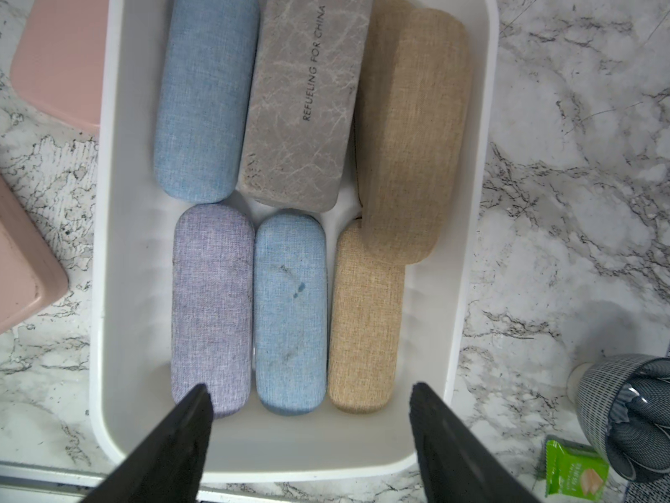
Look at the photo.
- Does pixel (450, 424) appear closer to the camera than the white bin at (128, 270) in this picture? Return JSON.
- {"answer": true}
- Does pixel (78, 378) appear closer to the camera than the tan case at (407, 130) in this picture? Return JSON.
- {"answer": false}
- Does pixel (109, 109) appear closer to the camera than pixel (122, 340) in this picture? Return JSON.
- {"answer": true}
- Does pixel (283, 418) appear closer to the camera than pixel (191, 475) in this picture? Return JSON.
- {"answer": false}
- What depth does the camera see pixel (54, 449) at? In mm, please. Return JSON.
- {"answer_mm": 225}
